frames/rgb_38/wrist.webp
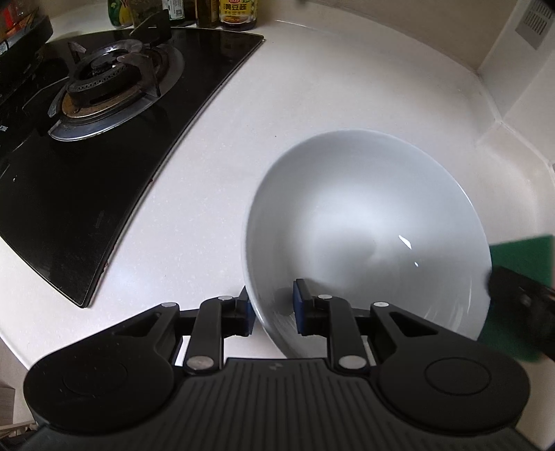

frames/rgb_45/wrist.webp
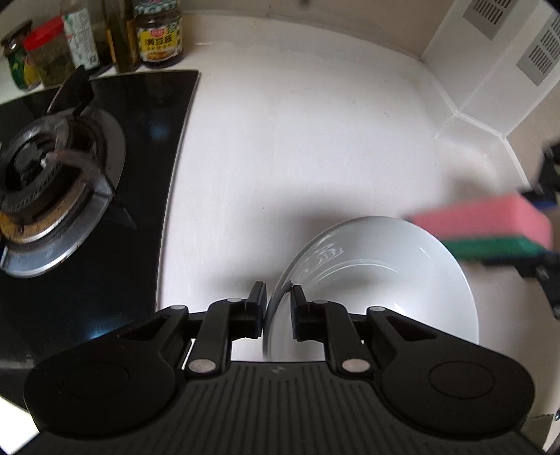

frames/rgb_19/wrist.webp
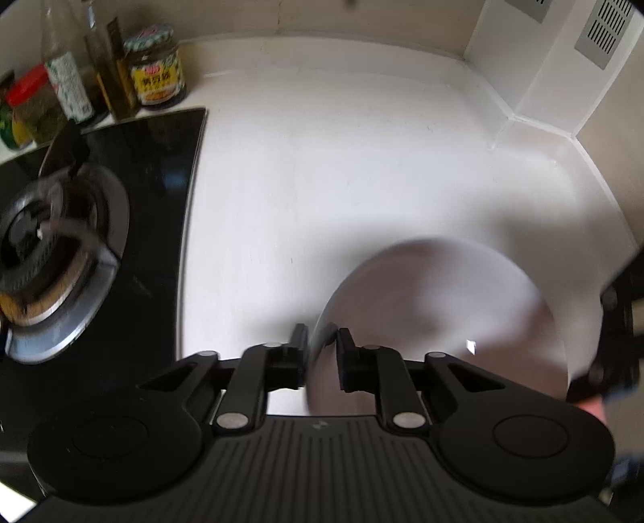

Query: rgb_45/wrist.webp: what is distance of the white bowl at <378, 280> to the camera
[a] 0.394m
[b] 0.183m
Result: [b] 0.183m
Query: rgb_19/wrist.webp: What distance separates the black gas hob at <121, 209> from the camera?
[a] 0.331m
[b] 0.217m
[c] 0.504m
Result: [b] 0.217m
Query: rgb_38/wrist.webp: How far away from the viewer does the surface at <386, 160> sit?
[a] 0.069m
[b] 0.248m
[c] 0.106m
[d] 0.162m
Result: [d] 0.162m
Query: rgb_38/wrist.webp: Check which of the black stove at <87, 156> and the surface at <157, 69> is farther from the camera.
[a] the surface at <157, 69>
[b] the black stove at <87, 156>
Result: [a] the surface at <157, 69>
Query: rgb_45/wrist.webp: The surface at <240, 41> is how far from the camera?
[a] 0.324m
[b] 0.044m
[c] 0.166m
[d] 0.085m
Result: [a] 0.324m
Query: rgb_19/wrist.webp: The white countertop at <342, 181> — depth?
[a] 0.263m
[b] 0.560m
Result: [a] 0.263m
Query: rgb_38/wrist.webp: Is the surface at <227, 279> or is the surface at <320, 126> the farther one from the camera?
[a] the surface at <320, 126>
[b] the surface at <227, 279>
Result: [a] the surface at <320, 126>
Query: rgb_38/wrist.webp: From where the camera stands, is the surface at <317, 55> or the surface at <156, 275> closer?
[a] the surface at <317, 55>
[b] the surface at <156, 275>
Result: [b] the surface at <156, 275>
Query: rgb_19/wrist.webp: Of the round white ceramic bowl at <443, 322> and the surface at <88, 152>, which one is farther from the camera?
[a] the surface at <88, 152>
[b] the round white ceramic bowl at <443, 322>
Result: [a] the surface at <88, 152>
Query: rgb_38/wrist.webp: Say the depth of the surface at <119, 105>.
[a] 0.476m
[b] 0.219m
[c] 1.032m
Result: [b] 0.219m
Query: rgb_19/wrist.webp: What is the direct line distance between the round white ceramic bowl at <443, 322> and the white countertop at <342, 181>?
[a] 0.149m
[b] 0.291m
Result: [a] 0.149m
